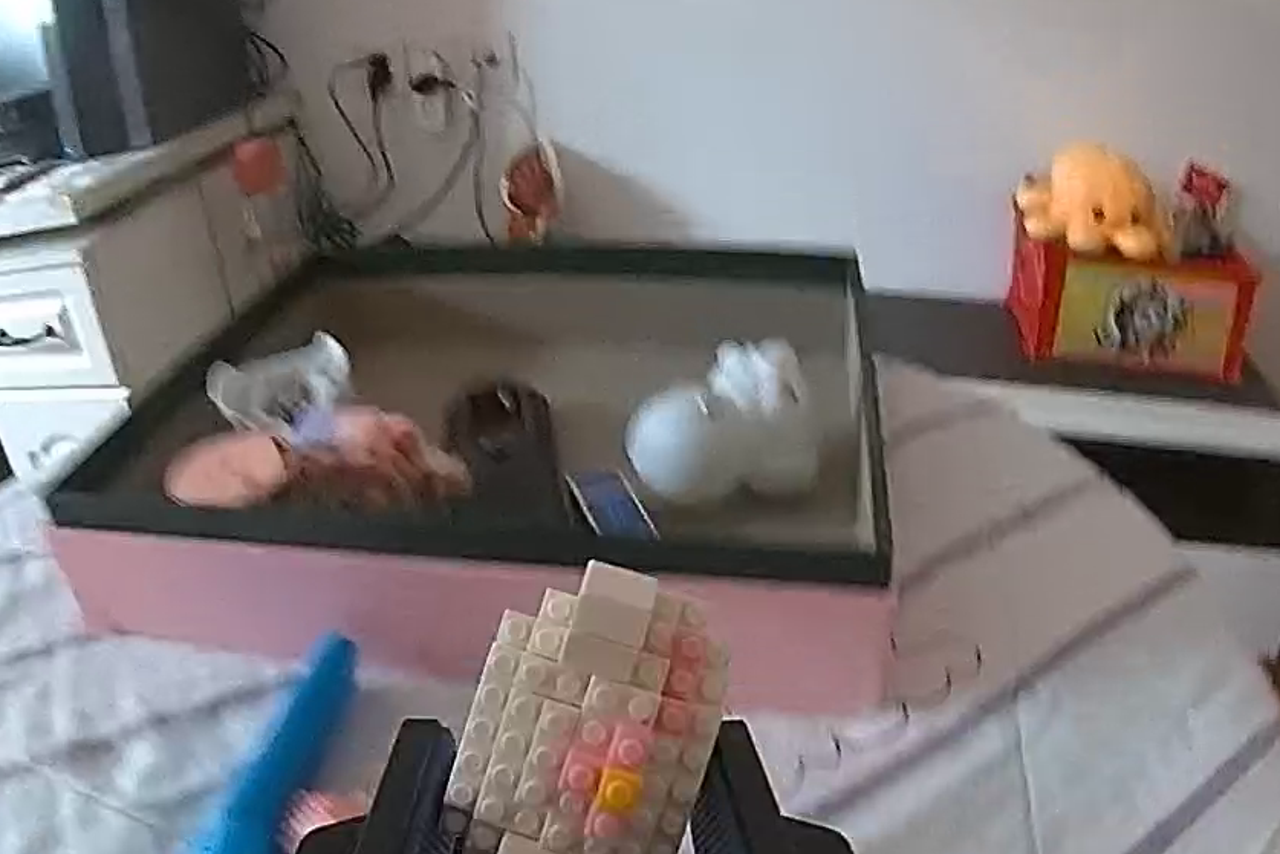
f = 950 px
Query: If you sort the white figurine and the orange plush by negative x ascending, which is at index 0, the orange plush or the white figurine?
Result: The orange plush
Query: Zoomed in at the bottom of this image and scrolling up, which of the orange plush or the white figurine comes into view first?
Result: The white figurine
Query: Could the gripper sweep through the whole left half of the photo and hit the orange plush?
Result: No
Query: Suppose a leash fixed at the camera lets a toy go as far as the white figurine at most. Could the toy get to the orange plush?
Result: No
